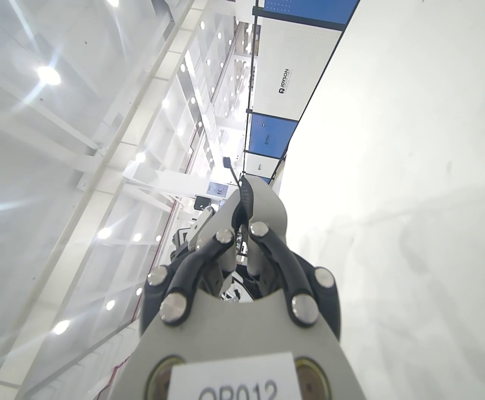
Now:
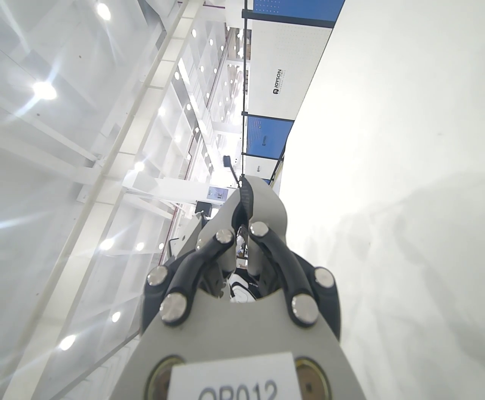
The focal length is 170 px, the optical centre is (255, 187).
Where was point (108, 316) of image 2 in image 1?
[103, 303]
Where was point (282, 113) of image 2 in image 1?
[286, 113]
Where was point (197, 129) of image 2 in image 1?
[200, 123]
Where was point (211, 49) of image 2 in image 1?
[219, 42]
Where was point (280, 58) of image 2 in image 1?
[288, 57]
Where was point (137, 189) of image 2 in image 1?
[137, 180]
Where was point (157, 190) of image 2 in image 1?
[157, 182]
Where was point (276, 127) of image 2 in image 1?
[280, 126]
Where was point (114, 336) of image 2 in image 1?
[108, 324]
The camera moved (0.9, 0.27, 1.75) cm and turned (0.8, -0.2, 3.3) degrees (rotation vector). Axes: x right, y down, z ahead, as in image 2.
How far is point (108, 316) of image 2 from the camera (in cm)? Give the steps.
Same point in image 1: (103, 303)
Lens distortion: small
Without the rotation = (103, 303) rotated by (-0.8, 0.2, -3.3) degrees = (110, 315)
Parallax in x = 110 - 108 = 2 px, too small to triangulate
Depth ≈ 356.6 cm
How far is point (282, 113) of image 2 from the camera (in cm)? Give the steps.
Same point in image 1: (286, 113)
Lens distortion: small
Without the rotation = (286, 113) rotated by (-0.8, 0.2, -3.3) degrees = (282, 114)
Parallax in y = 114 - 113 = 1 px, too small to triangulate
Depth ≈ 237.4 cm
